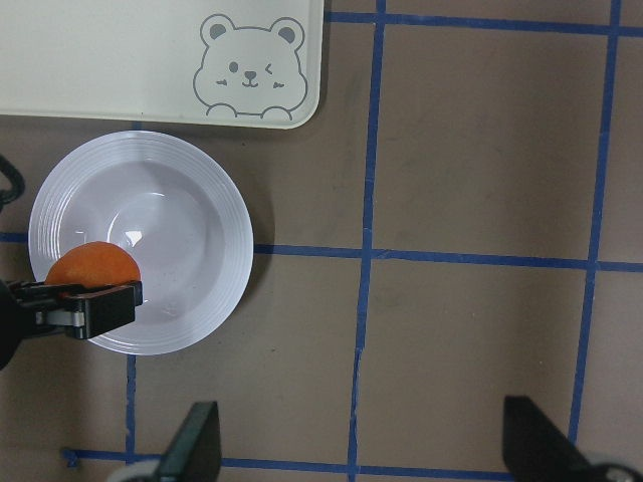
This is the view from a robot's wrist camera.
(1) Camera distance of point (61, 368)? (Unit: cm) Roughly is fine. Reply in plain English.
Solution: Measured from the camera, point (61, 368) is 50 cm away.
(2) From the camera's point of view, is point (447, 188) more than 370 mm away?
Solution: Yes
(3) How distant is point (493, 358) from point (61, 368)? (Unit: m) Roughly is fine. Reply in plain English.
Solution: distance from point (61, 368) to point (493, 358) is roughly 0.47 m
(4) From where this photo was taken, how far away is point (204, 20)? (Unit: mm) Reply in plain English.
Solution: In camera coordinates, point (204, 20) has a depth of 465 mm.
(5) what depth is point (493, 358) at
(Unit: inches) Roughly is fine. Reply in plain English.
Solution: The camera sees point (493, 358) at a depth of 20 in.
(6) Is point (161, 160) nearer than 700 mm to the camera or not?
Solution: Yes
